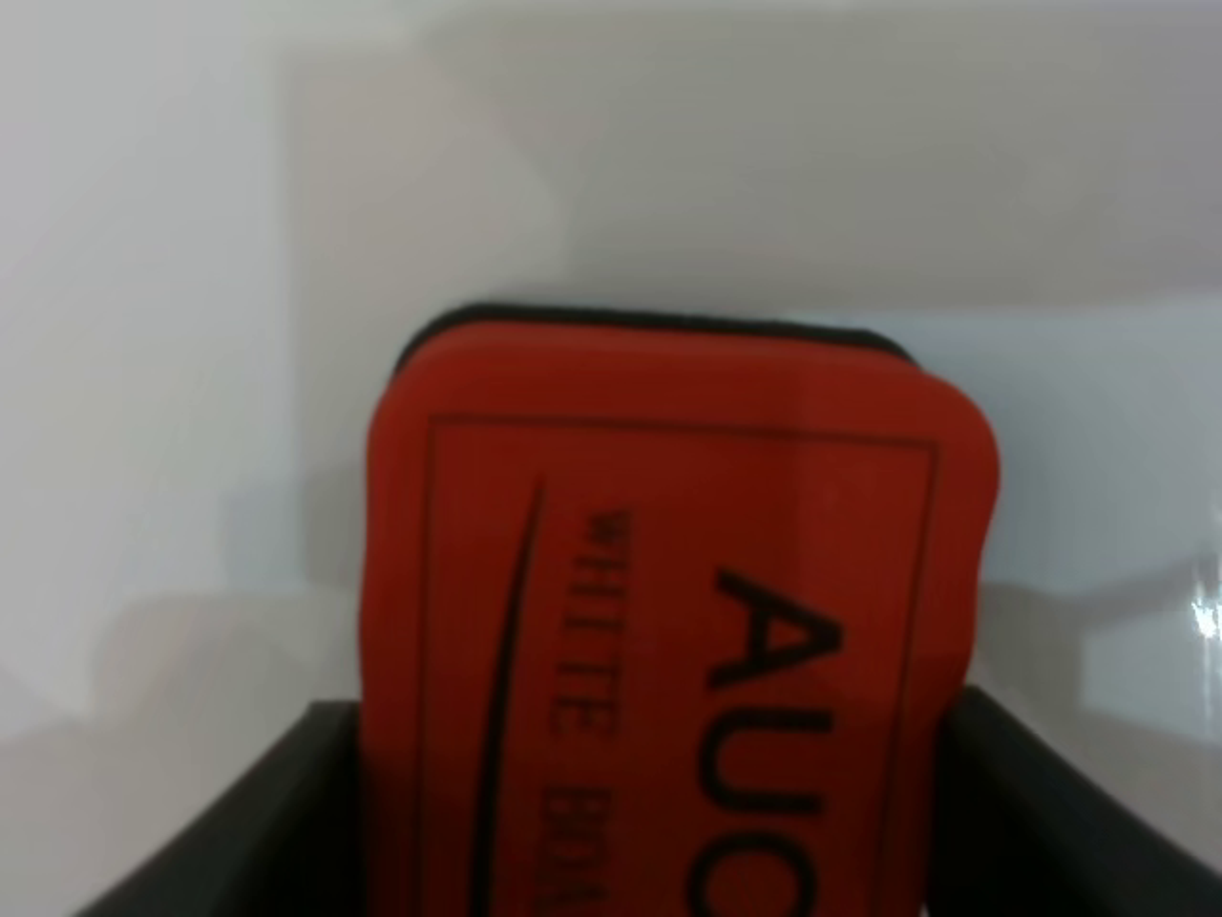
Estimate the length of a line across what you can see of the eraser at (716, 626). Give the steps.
Real size ≈ 5.8 cm
Endpoints: (359, 608), (973, 639)
Size in the image = √((973 − 359)² + (639 − 608)²) = 615 px
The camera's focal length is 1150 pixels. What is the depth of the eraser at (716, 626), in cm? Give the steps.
Depth = focal length × real size / size in the image = 1150 × 5.8 / 615 = 10.8 cm
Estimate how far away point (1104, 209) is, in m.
0.121
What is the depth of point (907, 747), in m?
0.110
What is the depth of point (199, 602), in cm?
13.6
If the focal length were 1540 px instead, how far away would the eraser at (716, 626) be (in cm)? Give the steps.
Depth = focal length × real size / size in the image = 1540 × 5.8 / 615 = 14.5 cm
